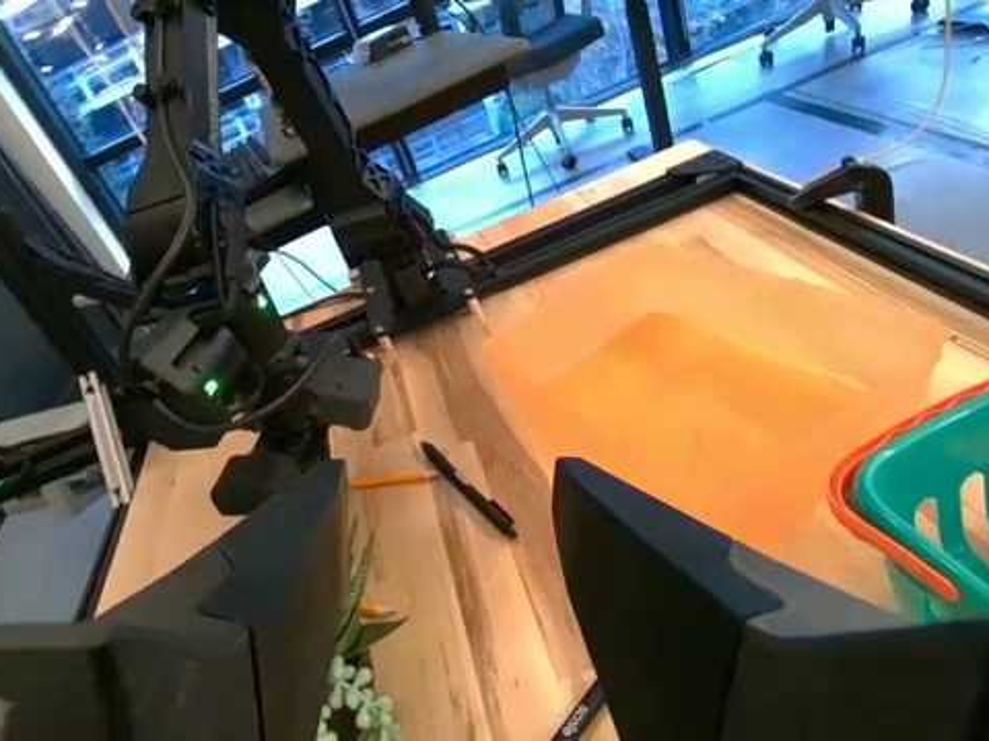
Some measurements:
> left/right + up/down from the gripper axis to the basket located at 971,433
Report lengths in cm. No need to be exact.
right by 26 centimetres; down by 8 centimetres
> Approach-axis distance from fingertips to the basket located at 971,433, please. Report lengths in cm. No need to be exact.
18 centimetres
